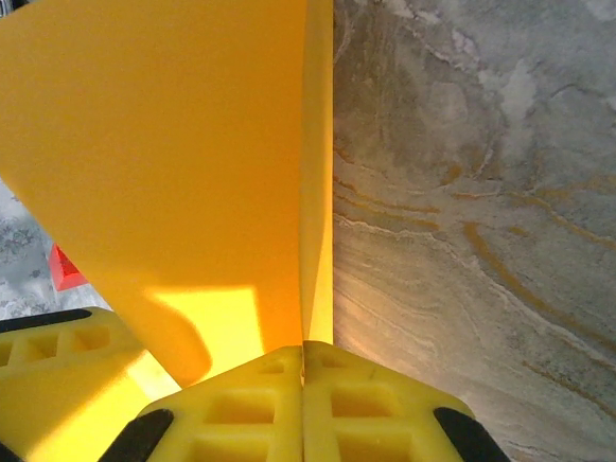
In the gripper's forward direction, the gap from the tips to the red block measures 20 cm.
The side offset from the fingertips to the red block works out to 18 cm left.
